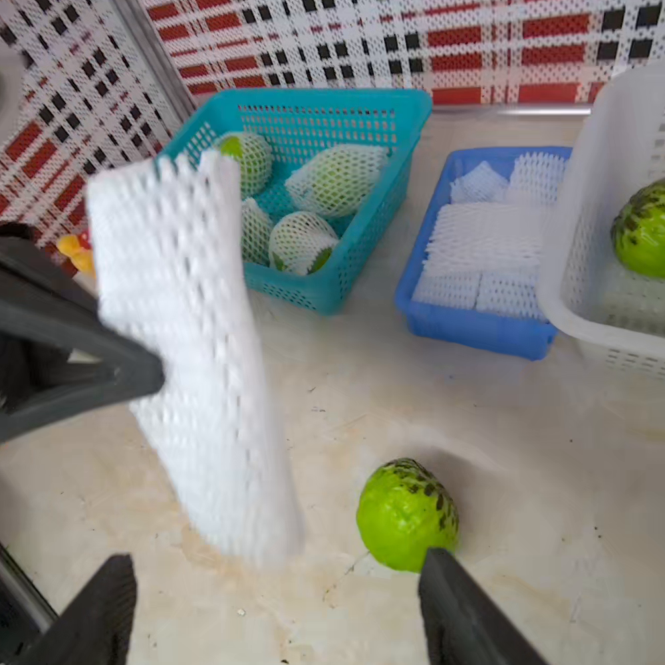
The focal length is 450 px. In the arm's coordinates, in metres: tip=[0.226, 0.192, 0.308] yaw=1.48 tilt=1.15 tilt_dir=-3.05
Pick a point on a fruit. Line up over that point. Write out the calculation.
Fruit: pixel (407, 515)
Going straight down, the gripper lands at: (421, 664)
Error right in the picture ≈ 0.012 m, ignoring height (the point only appears left of the landing spot because of the viewpoint)
Error up in the picture ≈ 0.076 m
Picture right, in the arm's axes = (cos(yaw), sin(yaw)) = (cos(1.48), sin(1.48)) = (0.091, 0.996)
Picture up, in the arm's axes = (-sin(yaw), cos(yaw)) = (-0.996, 0.091)
Move = error right × picture right + error up × picture up = 0.012 × (0.091, 0.996) + 0.076 × (-0.996, 0.091) = (-0.075, 0.019) m
Goal = tip + move = (0.226, 0.192) + (-0.075, 0.019) = (0.151, 0.211) m
Length of the move = √((-0.075)² + 0.019²) = 0.077 m
Lined up already (within 0.02 m)? 0.077 ≥ 0.02, so no
